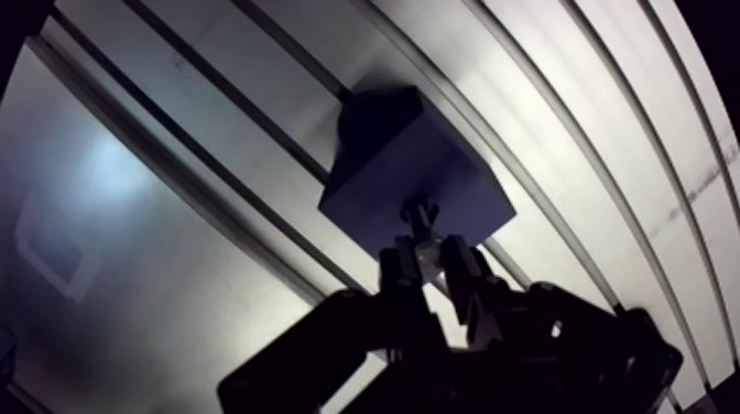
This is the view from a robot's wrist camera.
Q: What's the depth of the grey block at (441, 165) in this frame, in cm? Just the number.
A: 20.2
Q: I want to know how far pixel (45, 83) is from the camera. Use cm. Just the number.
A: 25.0
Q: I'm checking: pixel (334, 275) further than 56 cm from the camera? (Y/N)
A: N
